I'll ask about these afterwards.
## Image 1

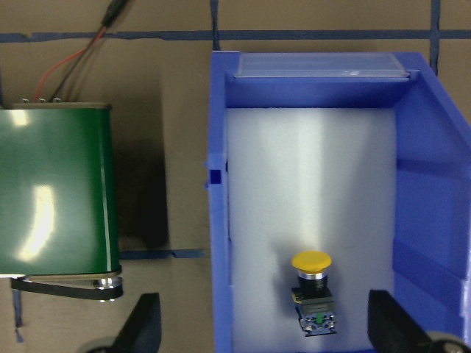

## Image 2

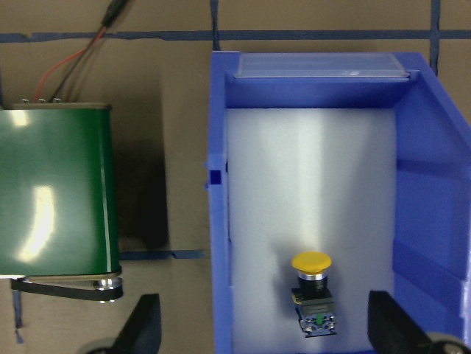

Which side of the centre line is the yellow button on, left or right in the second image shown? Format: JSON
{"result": "right"}
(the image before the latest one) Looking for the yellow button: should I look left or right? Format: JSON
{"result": "right"}
